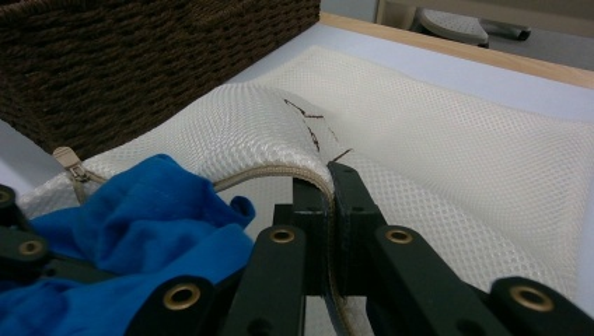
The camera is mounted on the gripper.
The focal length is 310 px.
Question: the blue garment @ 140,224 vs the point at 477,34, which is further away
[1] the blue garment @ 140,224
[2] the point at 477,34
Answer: 2

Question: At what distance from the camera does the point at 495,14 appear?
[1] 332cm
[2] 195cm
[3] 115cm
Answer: 3

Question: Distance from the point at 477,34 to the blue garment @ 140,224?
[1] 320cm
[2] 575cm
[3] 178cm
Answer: 3

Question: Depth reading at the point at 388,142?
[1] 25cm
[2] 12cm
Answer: 1

